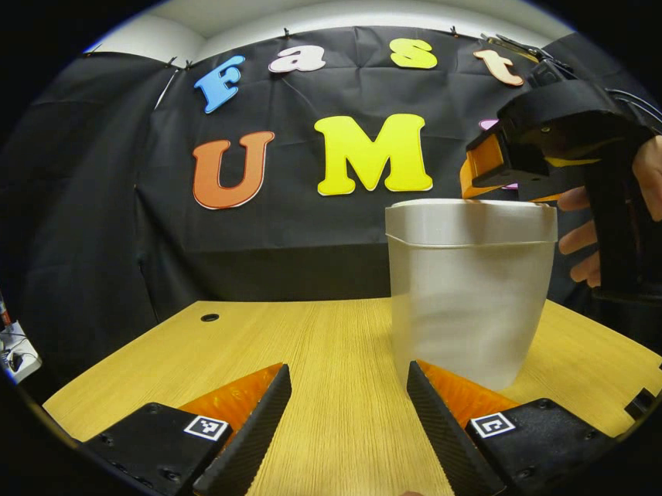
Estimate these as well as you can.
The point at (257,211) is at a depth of 694 millimetres.
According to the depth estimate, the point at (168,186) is 677 millimetres from the camera.
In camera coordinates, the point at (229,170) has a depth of 691 millimetres.
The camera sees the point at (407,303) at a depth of 246 millimetres.
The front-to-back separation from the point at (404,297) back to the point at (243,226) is 434 millimetres.
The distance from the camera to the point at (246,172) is 692 millimetres.
